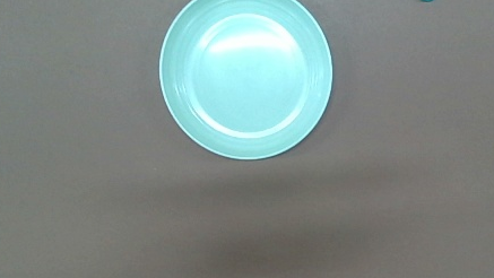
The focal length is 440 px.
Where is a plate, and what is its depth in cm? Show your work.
Location: (247, 68)
Edges: (159, 71), (331, 71)
Apparent span = 331 - 159 = 172 px
Actual span ≈ 19.6 cm
Distance = focal length * actual span / apparent span = 440 * 19.6 / 172 = 50.1 cm
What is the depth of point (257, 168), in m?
0.549
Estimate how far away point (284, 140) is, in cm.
52.7
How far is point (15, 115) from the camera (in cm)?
51.9
